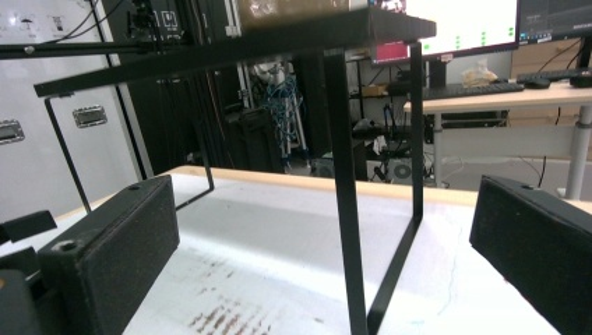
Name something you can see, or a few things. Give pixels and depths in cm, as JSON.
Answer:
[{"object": "keyboard", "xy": [475, 88], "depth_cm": 127.3}, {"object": "black stand", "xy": [345, 173], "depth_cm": 17.0}, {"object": "white table sheet", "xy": [279, 244], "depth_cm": 35.7}]

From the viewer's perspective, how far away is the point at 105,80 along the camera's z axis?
0.265 metres

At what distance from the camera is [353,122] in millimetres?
3353

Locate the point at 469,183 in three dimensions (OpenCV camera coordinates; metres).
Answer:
(1.108, 0.101, 1.910)

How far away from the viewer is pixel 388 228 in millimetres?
358

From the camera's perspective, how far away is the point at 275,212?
0.436m

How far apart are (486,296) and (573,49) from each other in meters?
1.658

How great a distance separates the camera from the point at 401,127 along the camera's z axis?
2.916m

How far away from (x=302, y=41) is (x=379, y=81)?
10.883 feet

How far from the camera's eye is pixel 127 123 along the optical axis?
1850 mm

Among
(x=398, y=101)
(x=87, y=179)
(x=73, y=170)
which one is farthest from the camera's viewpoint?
(x=398, y=101)

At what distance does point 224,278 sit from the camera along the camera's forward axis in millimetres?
313

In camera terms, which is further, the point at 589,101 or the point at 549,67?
the point at 549,67

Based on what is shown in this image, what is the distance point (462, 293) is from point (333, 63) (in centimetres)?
22.1

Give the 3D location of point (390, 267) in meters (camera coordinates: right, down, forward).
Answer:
(0.092, 0.096, 0.292)

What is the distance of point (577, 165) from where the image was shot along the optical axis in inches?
50.43

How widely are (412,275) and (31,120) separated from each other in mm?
1895
